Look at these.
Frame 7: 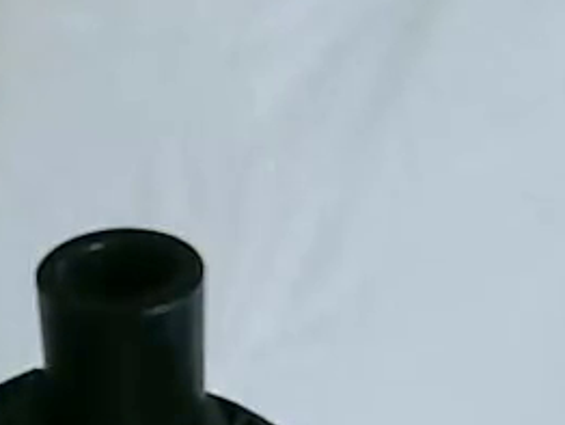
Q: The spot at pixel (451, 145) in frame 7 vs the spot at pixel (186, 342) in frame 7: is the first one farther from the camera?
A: yes
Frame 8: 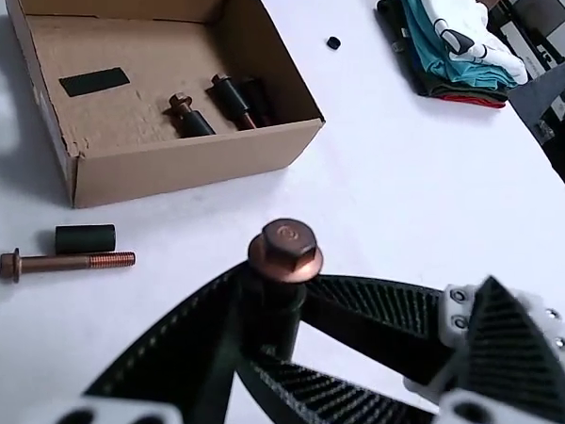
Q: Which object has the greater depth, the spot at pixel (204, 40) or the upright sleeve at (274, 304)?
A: The spot at pixel (204, 40) sits farther back.
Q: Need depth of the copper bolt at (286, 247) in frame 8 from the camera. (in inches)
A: The copper bolt at (286, 247) in frame 8 sits about 4.4 inches away.
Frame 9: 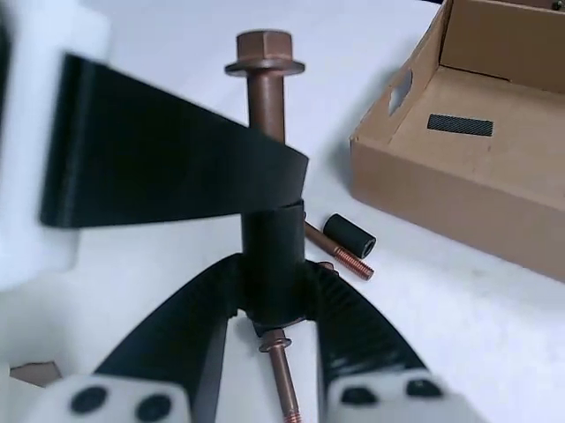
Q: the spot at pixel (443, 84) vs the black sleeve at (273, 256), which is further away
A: It's the spot at pixel (443, 84).
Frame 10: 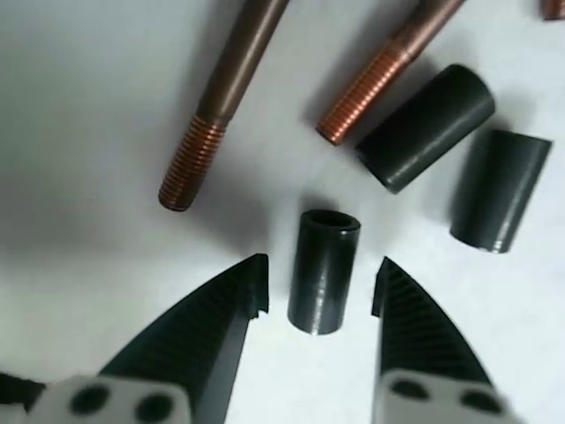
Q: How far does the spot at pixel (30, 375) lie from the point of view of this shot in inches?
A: I'd say 5.2 inches.
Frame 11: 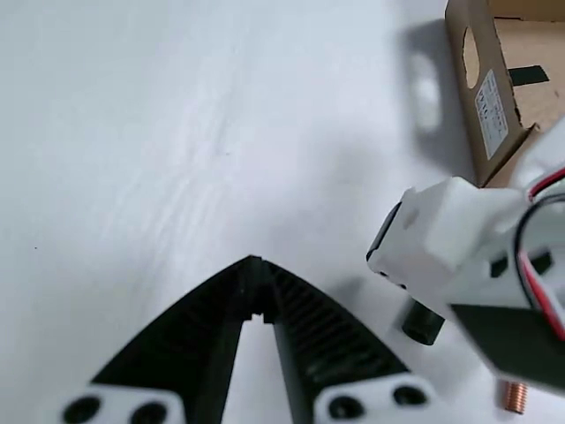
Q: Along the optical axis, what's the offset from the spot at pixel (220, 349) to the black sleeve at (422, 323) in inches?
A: About 4.4 inches further away.
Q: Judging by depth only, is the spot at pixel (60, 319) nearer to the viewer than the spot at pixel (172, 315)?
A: no
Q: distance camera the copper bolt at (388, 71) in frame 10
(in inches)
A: Close to 4.1 inches.
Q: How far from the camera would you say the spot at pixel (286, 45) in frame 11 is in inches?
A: It's 13.1 inches away.
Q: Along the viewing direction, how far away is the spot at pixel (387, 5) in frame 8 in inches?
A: Around 23.6 inches.
